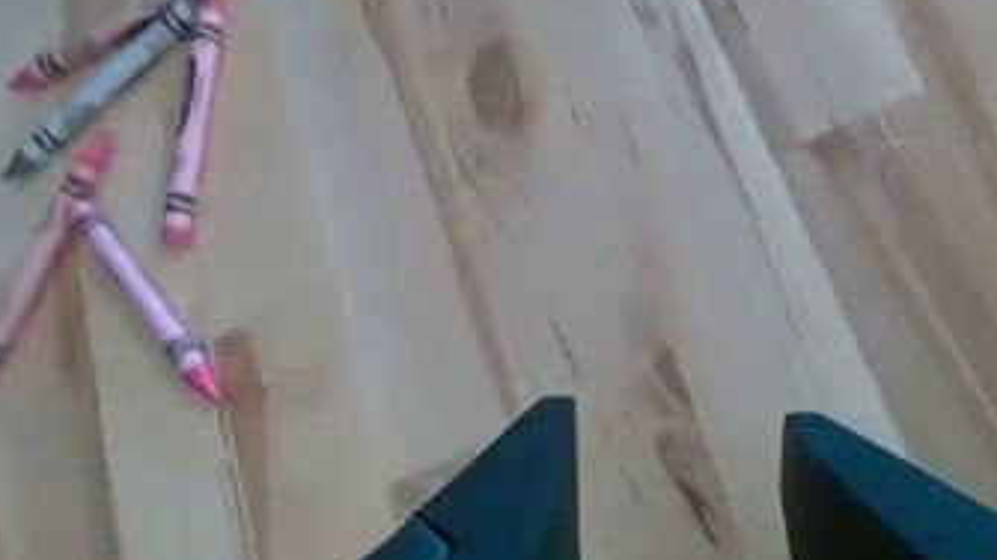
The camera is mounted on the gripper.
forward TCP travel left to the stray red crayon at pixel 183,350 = 0.173 meters.
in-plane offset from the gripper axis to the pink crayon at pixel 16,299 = Left 0.210 meters, then down 0.061 meters.
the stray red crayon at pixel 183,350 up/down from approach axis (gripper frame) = Down 0.067 meters.
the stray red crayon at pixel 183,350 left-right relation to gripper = Left.
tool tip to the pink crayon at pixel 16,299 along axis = 0.200 meters.
